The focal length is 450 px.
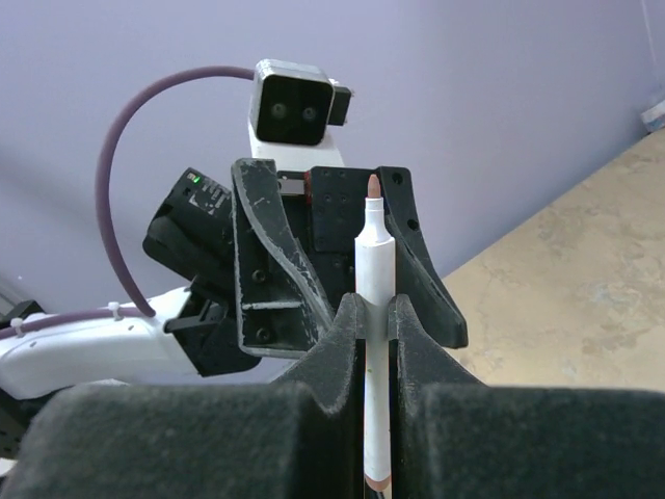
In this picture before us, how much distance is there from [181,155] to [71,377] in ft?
1.083

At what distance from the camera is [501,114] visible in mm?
696

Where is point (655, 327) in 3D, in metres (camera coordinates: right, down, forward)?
(0.358, 0.087, 0.457)

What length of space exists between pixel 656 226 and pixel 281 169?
551 millimetres

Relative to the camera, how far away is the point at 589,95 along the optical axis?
2.329 feet

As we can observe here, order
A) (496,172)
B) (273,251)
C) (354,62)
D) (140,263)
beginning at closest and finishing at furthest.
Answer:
(273,251) < (354,62) < (140,263) < (496,172)

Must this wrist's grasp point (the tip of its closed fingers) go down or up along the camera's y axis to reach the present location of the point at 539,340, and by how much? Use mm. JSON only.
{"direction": "down", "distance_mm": 97}

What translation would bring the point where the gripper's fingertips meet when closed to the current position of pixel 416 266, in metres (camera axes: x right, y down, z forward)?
(0.026, -0.009, 0.072)

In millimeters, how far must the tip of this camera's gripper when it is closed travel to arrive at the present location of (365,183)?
130

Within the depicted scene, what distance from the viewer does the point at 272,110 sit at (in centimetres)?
25.6

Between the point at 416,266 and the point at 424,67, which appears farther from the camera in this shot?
the point at 424,67

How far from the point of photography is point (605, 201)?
2.132 ft

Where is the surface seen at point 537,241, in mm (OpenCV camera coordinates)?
(322, -12, 673)

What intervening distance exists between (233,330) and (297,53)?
1.384 feet

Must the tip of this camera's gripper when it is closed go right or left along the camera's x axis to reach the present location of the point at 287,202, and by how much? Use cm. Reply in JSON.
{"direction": "left", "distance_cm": 4.1}

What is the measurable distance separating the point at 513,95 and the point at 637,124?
0.867 ft

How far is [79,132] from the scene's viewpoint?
60.7cm

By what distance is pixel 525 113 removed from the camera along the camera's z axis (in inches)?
27.64

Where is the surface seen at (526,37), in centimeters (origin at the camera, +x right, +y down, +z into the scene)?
(29.6, -32.4, 65.7)

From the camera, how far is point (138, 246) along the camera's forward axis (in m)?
0.673

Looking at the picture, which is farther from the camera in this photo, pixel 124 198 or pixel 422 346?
pixel 124 198

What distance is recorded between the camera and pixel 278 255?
0.209 meters

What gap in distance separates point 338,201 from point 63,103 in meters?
0.496

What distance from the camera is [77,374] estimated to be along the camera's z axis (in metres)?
0.408

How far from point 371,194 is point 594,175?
2.382ft

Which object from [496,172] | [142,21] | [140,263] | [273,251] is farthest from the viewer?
[496,172]

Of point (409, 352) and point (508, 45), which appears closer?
point (409, 352)
